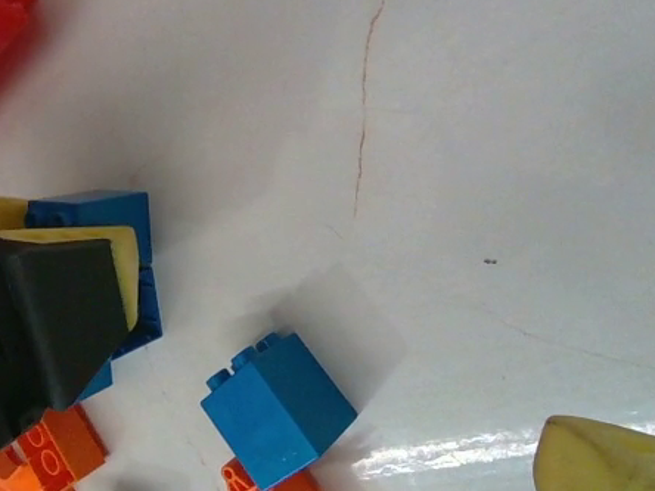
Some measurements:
(1) If you trim the photo inward from its left edge, which gets cut off first, the blue block at pixel column 279, row 410 or the blue brick at pixel column 95, row 208?
Solution: the blue brick
(2) From the camera's view, a person staring at the blue block at pixel column 279, row 410 hears 'look at the blue brick at pixel column 95, row 208'. Which way do they turn, left or right?
Solution: left
